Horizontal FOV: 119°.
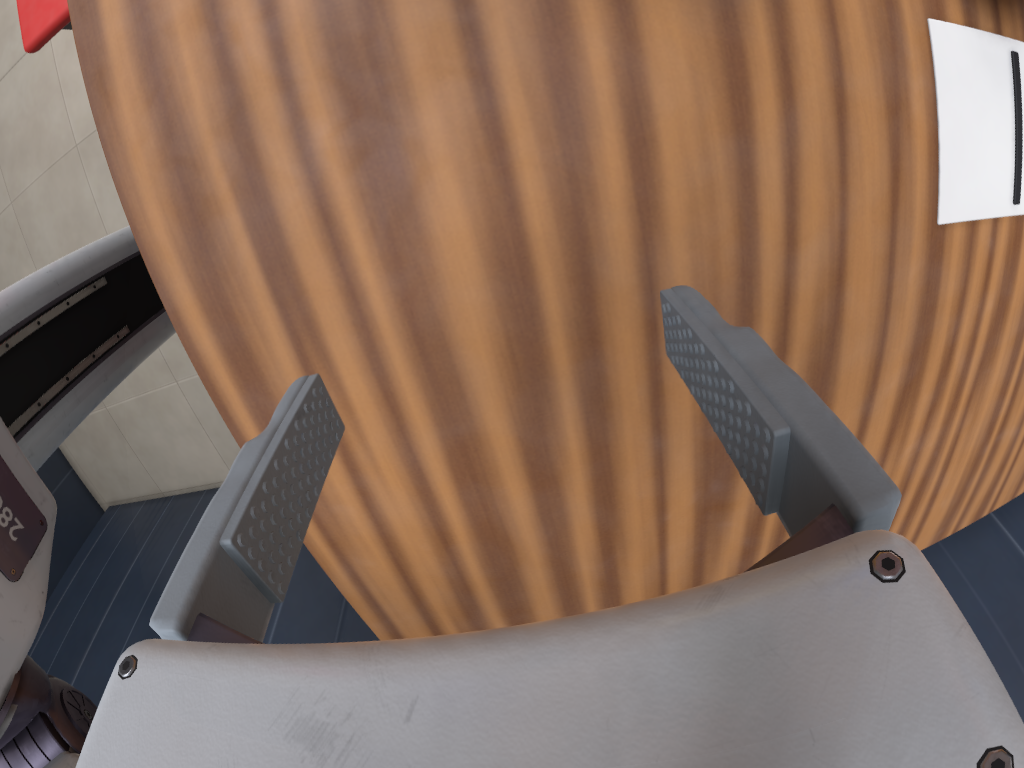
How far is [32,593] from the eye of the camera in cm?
21.0

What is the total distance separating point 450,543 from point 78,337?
561 mm

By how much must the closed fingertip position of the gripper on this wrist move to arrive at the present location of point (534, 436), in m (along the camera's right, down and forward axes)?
(0.020, 0.039, 0.157)

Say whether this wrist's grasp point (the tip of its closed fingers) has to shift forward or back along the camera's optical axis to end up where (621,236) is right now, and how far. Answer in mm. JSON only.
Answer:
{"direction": "forward", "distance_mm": 96}

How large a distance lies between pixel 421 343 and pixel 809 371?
249mm

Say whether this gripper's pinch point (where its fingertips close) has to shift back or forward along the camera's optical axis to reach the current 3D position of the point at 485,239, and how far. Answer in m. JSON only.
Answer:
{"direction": "forward", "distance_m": 0.094}

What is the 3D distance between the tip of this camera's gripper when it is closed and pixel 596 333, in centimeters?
13.6

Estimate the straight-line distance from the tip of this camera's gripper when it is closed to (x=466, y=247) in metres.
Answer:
0.116

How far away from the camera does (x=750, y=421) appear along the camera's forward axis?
8.7 centimetres

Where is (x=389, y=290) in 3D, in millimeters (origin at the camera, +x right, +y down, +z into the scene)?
(-65, -49, 252)

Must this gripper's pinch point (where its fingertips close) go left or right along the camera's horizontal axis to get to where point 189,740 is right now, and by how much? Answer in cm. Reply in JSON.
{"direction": "left", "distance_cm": 3.0}

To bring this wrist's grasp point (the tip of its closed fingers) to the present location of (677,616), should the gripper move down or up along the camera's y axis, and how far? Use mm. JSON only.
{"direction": "down", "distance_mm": 28}

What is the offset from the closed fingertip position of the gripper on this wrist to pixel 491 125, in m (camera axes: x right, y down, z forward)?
(-0.003, -0.116, 0.065)

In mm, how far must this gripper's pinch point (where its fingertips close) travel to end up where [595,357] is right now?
142

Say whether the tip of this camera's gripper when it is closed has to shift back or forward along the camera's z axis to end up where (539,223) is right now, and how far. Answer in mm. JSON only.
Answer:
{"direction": "forward", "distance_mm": 91}

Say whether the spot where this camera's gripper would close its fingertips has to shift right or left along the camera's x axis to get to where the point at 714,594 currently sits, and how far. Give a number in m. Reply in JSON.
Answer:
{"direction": "right", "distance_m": 0.026}

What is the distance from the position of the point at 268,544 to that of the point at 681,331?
11.3cm

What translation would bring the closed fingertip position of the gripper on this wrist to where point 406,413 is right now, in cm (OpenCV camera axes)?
(-5.7, 2.4, 14.5)

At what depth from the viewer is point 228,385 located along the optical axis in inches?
10.86

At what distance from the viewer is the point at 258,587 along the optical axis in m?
0.093
